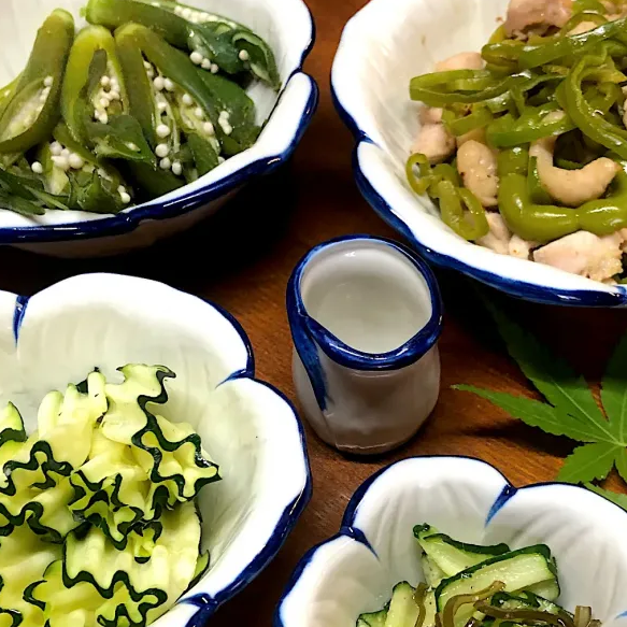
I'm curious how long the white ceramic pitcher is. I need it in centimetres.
6.2 centimetres

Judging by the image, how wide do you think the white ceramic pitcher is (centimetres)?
4.1 centimetres

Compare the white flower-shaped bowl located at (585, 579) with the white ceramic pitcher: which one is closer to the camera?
the white flower-shaped bowl

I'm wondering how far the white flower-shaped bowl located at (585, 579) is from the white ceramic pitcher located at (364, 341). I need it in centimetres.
10.4 centimetres

